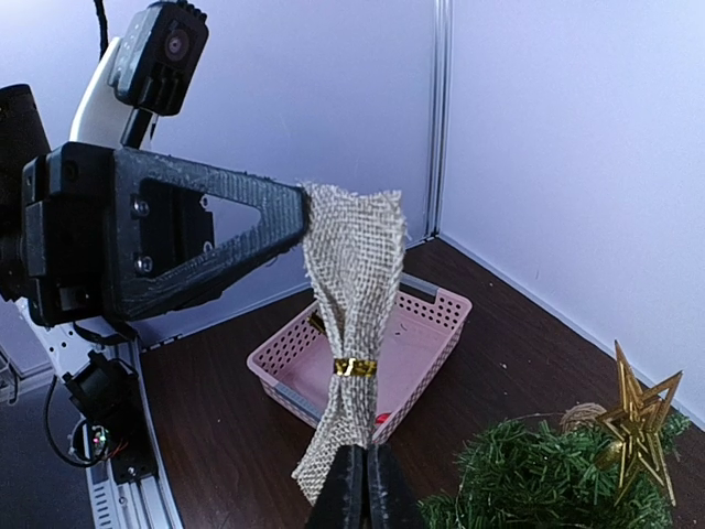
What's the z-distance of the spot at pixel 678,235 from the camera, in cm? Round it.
42 centimeters

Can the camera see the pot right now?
no

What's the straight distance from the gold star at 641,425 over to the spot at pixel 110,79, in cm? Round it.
29 centimeters

